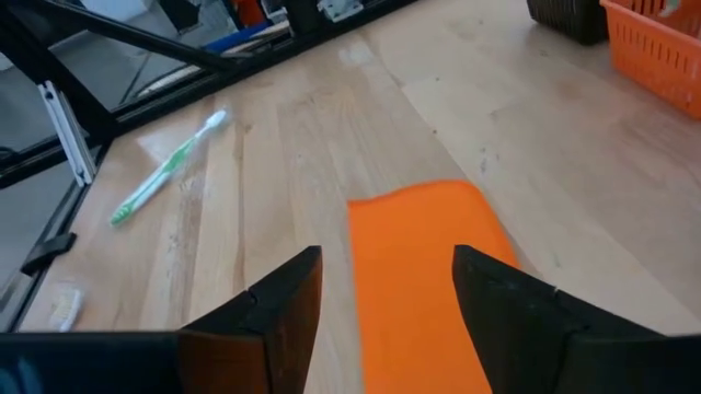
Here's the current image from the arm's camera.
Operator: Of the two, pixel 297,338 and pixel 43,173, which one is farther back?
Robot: pixel 43,173
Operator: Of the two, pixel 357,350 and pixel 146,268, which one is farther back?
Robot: pixel 146,268
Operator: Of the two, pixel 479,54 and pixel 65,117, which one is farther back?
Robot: pixel 65,117
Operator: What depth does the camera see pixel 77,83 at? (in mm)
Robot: 503 mm
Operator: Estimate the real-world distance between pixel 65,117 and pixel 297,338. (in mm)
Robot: 577 mm
